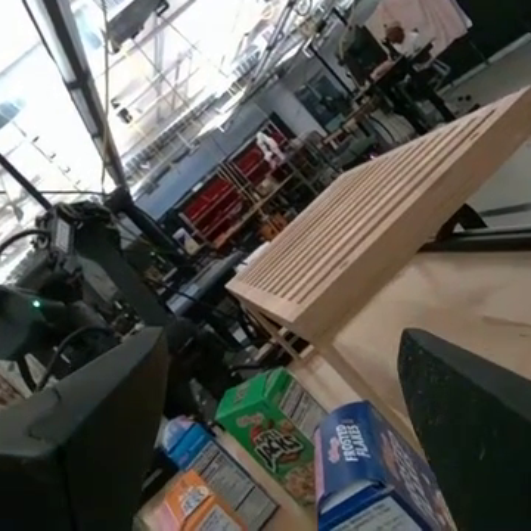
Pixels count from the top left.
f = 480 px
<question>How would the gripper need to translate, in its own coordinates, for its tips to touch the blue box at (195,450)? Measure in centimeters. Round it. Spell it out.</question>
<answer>left by six centimetres, down by twenty-seven centimetres, forward by twenty-seven centimetres</answer>
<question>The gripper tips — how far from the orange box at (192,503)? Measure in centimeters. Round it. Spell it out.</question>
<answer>twenty-six centimetres</answer>
